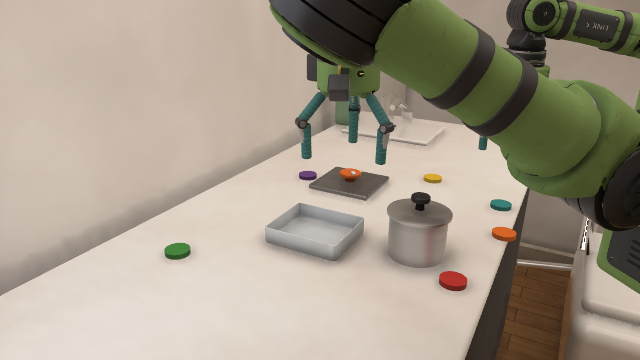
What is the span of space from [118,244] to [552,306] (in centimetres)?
198.3

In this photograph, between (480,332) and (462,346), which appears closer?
(462,346)

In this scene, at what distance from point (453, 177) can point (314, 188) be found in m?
0.393

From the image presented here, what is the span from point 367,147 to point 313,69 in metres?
0.933

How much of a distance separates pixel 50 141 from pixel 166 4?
39.5cm

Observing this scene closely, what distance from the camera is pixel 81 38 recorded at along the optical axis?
0.916 m

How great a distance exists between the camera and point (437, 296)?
83.0cm

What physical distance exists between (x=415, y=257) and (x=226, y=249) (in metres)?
0.363

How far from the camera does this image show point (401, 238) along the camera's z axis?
0.907 m

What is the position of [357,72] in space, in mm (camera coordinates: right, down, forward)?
(46, -132, 609)

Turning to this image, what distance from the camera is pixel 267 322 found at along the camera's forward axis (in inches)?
29.88

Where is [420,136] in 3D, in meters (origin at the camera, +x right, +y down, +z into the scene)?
(0.338, -0.146, 1.660)

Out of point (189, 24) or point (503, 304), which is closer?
point (189, 24)

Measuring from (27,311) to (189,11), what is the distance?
2.366 ft

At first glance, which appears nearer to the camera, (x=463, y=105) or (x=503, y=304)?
(x=463, y=105)

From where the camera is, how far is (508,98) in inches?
14.41

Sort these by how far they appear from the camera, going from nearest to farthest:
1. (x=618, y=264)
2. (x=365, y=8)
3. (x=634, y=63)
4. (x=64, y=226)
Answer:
(x=365, y=8) → (x=618, y=264) → (x=64, y=226) → (x=634, y=63)

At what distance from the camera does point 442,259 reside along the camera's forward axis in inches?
36.74

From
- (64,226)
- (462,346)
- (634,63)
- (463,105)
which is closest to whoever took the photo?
(463,105)

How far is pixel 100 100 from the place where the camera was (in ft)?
3.208

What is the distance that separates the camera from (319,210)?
3.521ft

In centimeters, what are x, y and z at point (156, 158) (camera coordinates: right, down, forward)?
(-37.8, -5.0, 114.1)

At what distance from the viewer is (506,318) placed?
7.086ft
